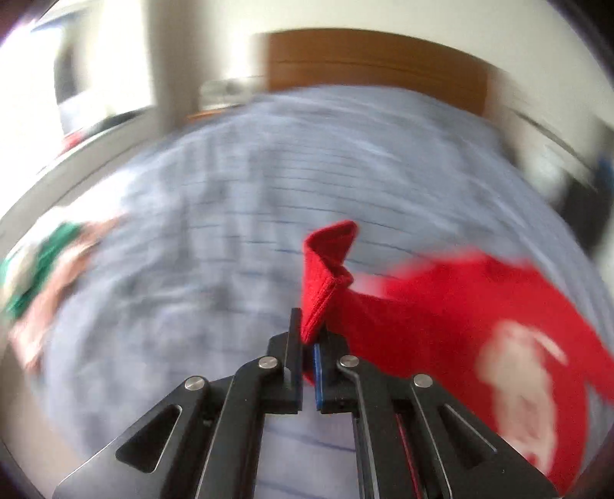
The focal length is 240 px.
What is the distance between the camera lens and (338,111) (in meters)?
1.014

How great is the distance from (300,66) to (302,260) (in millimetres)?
1691

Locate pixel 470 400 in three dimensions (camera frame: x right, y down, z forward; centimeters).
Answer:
(15.8, 13.9, 15.2)

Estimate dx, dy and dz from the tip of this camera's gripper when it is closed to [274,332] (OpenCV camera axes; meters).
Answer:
(-0.029, 0.042, 0.091)

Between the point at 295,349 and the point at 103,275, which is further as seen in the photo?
the point at 103,275

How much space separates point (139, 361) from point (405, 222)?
413 millimetres

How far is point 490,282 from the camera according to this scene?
0.259 meters

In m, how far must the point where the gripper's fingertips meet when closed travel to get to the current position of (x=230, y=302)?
0.144

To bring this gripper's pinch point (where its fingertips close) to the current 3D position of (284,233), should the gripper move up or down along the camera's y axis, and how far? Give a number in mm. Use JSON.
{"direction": "up", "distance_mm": 63}

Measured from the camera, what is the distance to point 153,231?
33.4cm

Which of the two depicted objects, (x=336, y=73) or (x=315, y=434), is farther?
(x=336, y=73)

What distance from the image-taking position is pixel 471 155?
2.300 ft

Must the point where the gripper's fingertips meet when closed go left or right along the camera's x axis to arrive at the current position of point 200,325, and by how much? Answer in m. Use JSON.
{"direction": "left", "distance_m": 0.110}

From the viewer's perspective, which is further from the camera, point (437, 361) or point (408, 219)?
point (408, 219)

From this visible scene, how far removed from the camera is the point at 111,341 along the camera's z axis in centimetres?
19.3

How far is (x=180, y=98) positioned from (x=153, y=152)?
1.490 metres

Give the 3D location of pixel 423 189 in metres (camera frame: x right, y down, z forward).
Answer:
(0.252, -0.138, 0.445)

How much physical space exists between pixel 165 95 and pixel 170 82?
140 millimetres

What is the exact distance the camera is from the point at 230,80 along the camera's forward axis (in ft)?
5.002

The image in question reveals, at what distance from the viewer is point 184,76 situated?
56.93 inches

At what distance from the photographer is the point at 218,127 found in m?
0.746

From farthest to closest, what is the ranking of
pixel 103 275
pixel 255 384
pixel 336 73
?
pixel 336 73 → pixel 103 275 → pixel 255 384

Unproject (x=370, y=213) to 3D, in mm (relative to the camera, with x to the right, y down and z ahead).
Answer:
(106, -67, 373)

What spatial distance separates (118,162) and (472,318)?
2.125 metres

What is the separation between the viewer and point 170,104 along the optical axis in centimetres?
156.3

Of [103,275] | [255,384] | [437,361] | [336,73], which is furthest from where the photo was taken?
[336,73]

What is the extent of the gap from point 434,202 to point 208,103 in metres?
2.194
